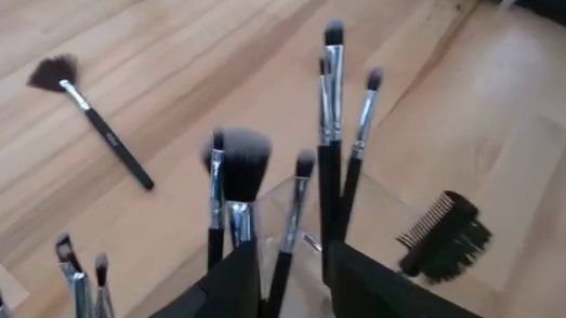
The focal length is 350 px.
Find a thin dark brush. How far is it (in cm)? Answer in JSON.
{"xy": [56, 69], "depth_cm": 28.4}
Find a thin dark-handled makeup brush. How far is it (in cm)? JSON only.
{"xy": [294, 221], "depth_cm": 13.3}
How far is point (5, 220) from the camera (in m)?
0.22
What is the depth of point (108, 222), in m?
0.23
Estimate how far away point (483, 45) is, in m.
0.36
